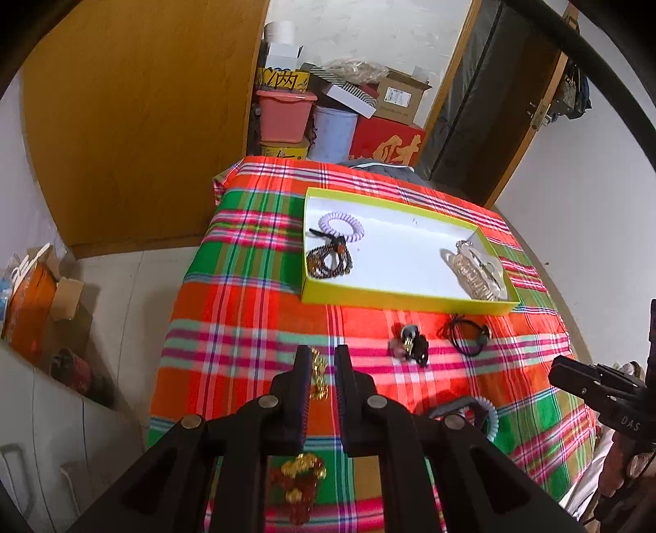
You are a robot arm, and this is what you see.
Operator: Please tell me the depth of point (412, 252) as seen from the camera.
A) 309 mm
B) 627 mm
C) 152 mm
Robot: A) 309 mm
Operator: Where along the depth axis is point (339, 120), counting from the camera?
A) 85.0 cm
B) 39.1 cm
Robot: A) 85.0 cm
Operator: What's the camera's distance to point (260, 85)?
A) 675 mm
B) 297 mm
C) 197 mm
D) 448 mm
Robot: A) 675 mm
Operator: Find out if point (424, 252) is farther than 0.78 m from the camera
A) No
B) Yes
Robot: A) No
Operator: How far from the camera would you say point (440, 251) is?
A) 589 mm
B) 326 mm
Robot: B) 326 mm
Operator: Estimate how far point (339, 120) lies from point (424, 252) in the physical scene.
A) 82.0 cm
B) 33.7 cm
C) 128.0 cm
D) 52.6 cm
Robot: A) 82.0 cm
